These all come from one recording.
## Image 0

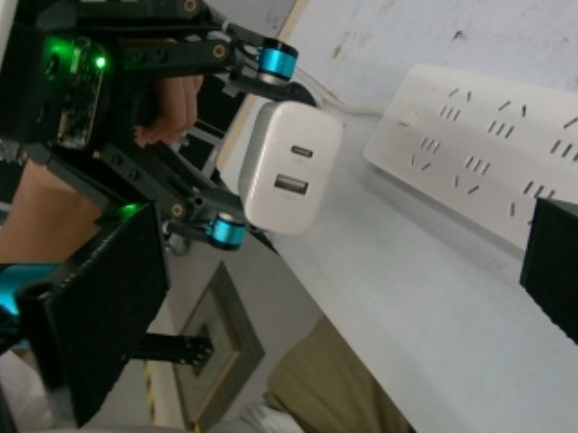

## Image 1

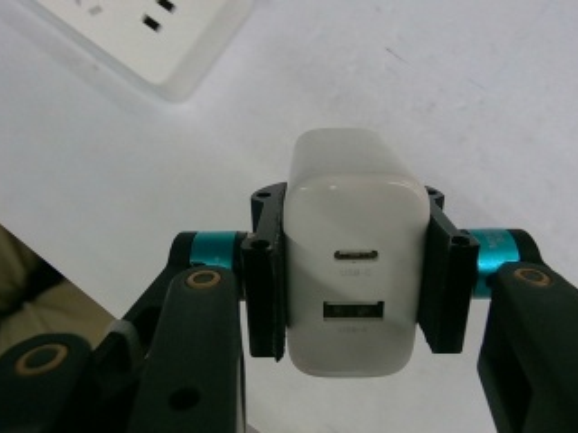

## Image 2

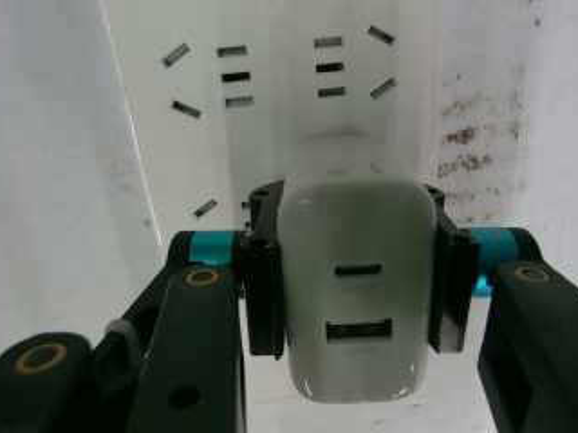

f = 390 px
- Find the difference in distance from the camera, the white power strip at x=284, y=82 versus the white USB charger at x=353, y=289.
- 0.023 m
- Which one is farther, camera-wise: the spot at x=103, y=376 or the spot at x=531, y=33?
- the spot at x=531, y=33
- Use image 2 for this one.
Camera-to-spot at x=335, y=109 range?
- 0.109 m
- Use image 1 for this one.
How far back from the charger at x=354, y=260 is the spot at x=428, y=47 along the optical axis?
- 0.145 m
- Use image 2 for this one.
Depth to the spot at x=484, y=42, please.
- 0.131 m
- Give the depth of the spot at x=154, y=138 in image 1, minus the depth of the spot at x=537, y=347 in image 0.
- 0.049 m
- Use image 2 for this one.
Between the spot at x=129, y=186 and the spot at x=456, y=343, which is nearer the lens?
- the spot at x=456, y=343
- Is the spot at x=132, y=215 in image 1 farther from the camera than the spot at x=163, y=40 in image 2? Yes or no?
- yes
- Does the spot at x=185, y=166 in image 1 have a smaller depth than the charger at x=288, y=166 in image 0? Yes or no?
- no
